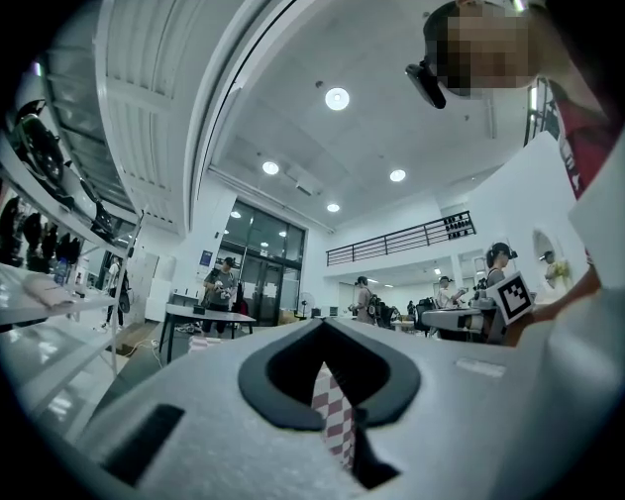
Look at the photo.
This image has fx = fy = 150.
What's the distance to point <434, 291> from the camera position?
That's 6.53 metres.
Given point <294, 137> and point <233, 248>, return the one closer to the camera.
Point <294, 137> sits closer.
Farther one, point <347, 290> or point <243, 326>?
Point <347, 290>, by depth.
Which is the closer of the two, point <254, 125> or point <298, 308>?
It's point <254, 125>.
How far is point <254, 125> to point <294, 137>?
I'd say 1.33 metres.
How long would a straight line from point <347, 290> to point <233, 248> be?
Looks like 5.99 metres.
